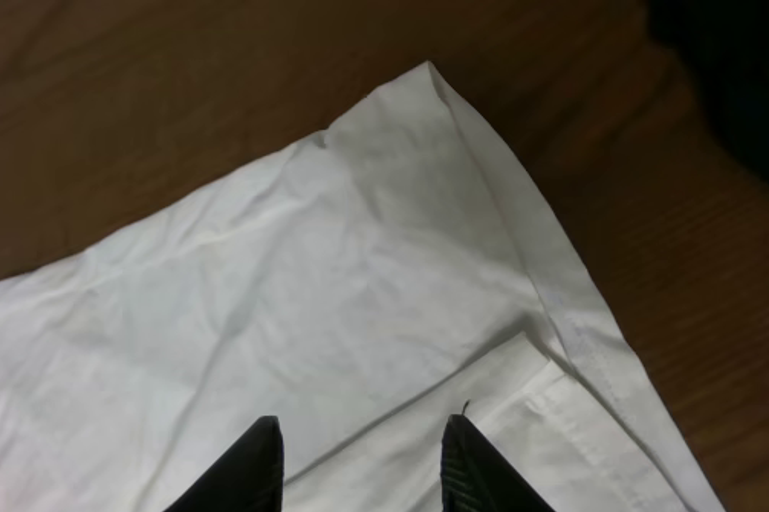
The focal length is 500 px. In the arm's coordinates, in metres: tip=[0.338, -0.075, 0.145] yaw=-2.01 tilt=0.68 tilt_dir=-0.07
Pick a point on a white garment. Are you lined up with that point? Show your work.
White garment: at (338, 274)
Going straight down, the gripper lands at: (450, 406)
Offset right in the image ≈ -0.058 m
Offset up in the image ≈ 0.068 m
Image right, in the arm's axes = (cos(yaw), sin(yaw)) = (cos(-2.01), sin(-2.01)) = (-0.425, -0.905)
Image up, in the arm's axes = (-sin(yaw), cos(yaw)) = (0.905, -0.425)
Move = offset right × image right + offset up × image up = -0.058 × (-0.425, -0.905) + 0.068 × (0.905, -0.425) = (0.086, 0.024) m
New position = tip + move = (0.338, -0.075) + (0.086, 0.024) = (0.424, -0.051) m
Length of the move = √(0.086² + 0.024²) = 0.089 m
Lined up (within 0.02 m)? 0.089 ≥ 0.02, so no
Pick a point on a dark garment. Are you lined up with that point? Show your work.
Dark garment: at (766, 51)
Going straight down, the gripper lands at: (450, 406)
Offset right in the image ≈ 0.136 m
Offset up in the image ≈ 0.147 m
Image right, in the arm's axes = (cos(yaw), sin(yaw)) = (cos(-2.01), sin(-2.01)) = (-0.425, -0.905)
Image up, in the arm's axes = (-sin(yaw), cos(yaw)) = (0.905, -0.425)
Move = offset right × image right + offset up × image up = 0.136 × (-0.425, -0.905) + 0.147 × (0.905, -0.425) = (0.075, -0.186) m
New position = tip + move = (0.338, -0.075) + (0.075, -0.186) = (0.413, -0.261) m
Length of the move = √(0.075² + (-0.186)²) = 0.201 m
Lined up (within 0.02 m)? 0.201 ≥ 0.02, so no
